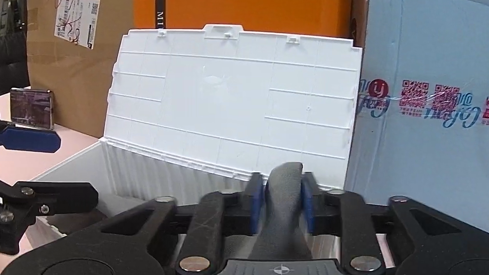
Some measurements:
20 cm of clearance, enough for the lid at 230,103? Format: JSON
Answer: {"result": true}
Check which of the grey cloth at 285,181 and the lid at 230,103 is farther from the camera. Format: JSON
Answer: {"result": "lid"}
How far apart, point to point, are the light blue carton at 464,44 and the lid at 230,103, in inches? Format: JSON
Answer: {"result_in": 7.7}
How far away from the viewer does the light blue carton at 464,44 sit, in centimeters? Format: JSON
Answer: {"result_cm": 20.4}
